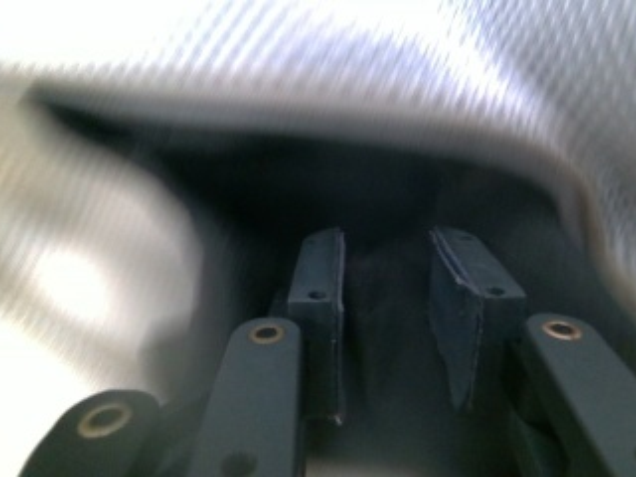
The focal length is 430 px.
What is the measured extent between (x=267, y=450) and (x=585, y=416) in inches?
1.57

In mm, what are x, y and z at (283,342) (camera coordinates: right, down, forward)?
(-6, 17, 72)

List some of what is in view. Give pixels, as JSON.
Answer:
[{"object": "lifted mesh", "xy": [565, 90]}]

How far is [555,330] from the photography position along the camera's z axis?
0.073 metres

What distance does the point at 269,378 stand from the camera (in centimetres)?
6.4

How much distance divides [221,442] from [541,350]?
5.0 centimetres

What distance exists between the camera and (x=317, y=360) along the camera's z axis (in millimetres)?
84

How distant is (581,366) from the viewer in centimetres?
6.3

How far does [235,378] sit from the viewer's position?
64mm

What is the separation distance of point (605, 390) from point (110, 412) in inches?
2.83

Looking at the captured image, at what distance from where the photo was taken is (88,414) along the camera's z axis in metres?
0.065

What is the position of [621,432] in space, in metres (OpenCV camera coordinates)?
(0.036, 0.023, 0.049)

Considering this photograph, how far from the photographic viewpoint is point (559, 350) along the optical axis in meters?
0.067

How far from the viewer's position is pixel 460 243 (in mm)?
114
